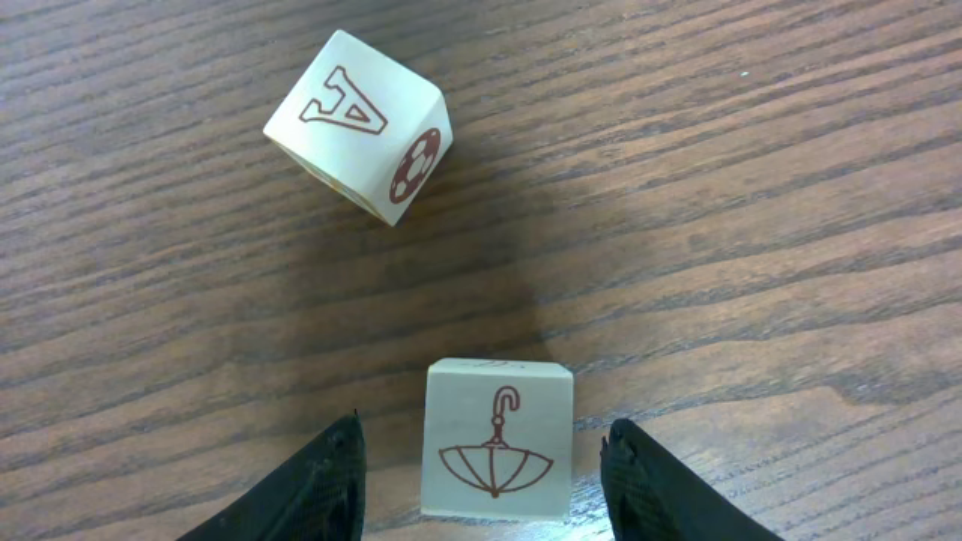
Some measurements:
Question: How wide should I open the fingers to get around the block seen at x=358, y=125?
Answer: Roughly 1.5 inches.

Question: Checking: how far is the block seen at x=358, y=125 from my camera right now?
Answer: Roughly 4.3 inches.

